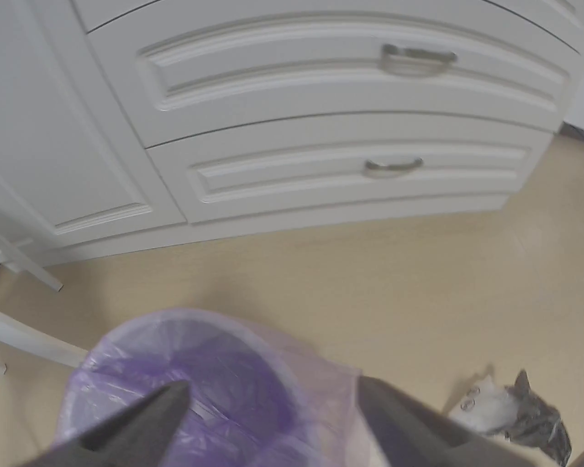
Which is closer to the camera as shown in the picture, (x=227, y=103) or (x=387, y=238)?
(x=227, y=103)

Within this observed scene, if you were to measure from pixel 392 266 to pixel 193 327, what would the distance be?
405mm

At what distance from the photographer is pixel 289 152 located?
0.368 m

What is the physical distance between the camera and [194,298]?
44.3 centimetres

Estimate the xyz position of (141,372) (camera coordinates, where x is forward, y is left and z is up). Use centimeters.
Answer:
(18.4, 15.1, -13.8)

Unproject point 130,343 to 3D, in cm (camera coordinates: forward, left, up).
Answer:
(17.3, 14.9, -9.9)

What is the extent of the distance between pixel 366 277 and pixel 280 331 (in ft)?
0.649

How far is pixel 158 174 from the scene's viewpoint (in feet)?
1.176

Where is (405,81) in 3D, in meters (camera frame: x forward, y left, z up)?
(0.285, -0.157, 0.210)

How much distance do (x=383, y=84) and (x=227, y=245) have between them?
1.387 feet

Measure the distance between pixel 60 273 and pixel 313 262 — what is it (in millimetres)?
726

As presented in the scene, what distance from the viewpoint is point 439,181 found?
0.440m

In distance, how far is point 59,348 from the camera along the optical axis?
0.691 ft

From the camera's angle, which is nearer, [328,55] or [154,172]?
[328,55]

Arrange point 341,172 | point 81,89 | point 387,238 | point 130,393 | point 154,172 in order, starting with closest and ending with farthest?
point 130,393, point 81,89, point 154,172, point 341,172, point 387,238

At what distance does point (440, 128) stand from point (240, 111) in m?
0.316

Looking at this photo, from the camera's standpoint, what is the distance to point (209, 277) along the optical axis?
0.472 meters

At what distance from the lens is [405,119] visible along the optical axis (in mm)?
334

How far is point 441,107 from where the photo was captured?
0.317m

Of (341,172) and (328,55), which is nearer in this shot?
(328,55)

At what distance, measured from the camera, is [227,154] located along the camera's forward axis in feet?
1.154

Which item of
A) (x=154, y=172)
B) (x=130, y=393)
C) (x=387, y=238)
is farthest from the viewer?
(x=387, y=238)

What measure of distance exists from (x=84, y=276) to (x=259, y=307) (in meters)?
0.502
